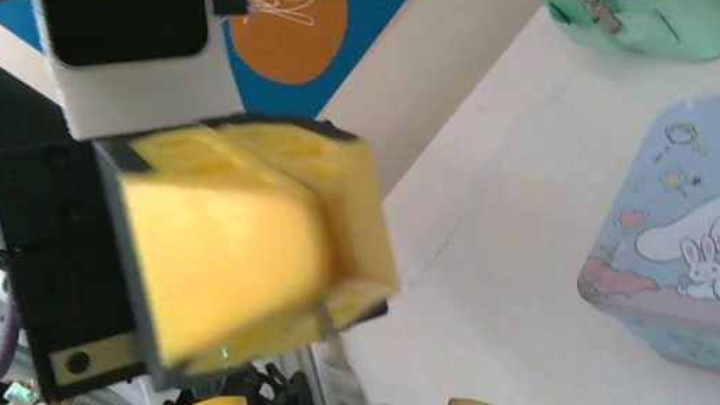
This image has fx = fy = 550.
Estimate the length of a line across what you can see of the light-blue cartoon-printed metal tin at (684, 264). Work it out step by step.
Real size ≈ 14.0 cm
Opposite edges: (684, 103), (684, 362)
Size in pixels = 362 − 103 = 259 px
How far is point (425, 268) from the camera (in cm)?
56.9
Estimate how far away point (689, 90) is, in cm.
41.3
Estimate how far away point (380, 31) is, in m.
0.74
